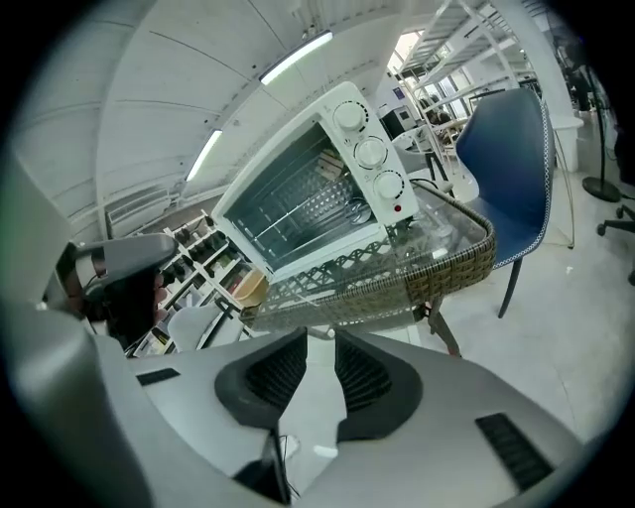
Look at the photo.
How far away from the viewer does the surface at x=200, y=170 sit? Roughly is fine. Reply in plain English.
The surface at x=200, y=170 has a depth from the camera of 2726 millimetres.
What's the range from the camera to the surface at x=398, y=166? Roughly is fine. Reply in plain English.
The surface at x=398, y=166 is at a depth of 207 millimetres.
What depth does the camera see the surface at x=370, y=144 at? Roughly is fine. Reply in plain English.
The surface at x=370, y=144 has a depth from the camera of 189 millimetres.
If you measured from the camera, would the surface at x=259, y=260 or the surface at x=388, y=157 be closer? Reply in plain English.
When the surface at x=259, y=260 and the surface at x=388, y=157 are compared by distance to the camera, the closer is the surface at x=388, y=157.
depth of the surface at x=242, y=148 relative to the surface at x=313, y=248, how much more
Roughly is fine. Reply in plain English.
Compared with the surface at x=313, y=248, the surface at x=242, y=148 is farther from the lens by 2930 millimetres.
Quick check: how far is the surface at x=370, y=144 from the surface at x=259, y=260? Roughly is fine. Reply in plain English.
The actual distance between the surface at x=370, y=144 and the surface at x=259, y=260 is close to 381 millimetres.
